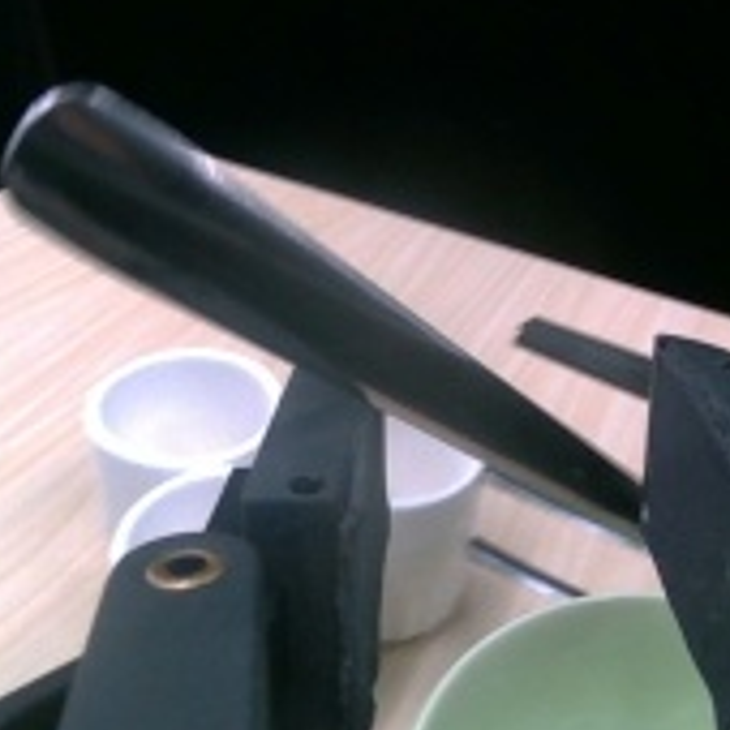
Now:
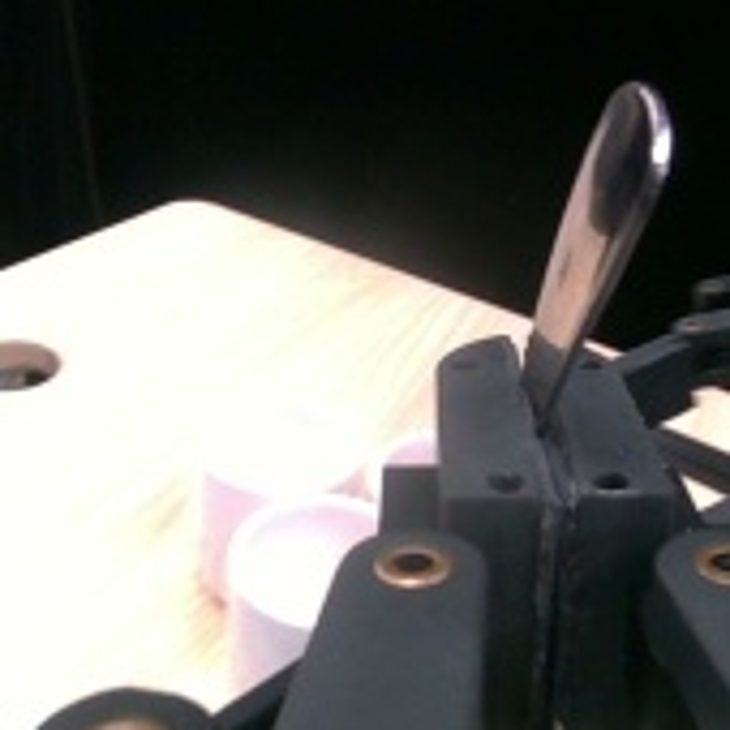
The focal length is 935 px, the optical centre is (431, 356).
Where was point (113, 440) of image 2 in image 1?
[26, 410]
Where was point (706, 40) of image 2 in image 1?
out of view
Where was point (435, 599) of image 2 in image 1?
on the gripper
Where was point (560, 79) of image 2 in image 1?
out of view
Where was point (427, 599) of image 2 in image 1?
on the gripper
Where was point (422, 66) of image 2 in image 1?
out of view
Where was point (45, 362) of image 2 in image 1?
out of view
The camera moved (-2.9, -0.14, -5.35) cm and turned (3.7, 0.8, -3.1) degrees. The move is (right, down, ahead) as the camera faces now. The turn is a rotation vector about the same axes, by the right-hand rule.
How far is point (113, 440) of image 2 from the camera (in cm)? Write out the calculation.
In image 1: (26, 410)
Lens distortion: small
Without the rotation = (26, 410) rotated by (-3.7, -0.8, 3.1) degrees = (4, 449)
Disparity in x = 4 − 113 = -109 px
Pixels from centre = 4 − 431 = -427 px
Depth = (focal length × move right − pixels from centre × move ahead) / disparity = (935 × (-2.9) − (-427) × (-5.35)) / (-109) = (-2711.5 − 2284.45) / (-109) = -4995.95 / (-109) = 45.8 cm
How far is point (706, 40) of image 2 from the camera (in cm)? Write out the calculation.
In image 1: out of view, so can't triangulate
Estimated depth ≈ 97.3 cm
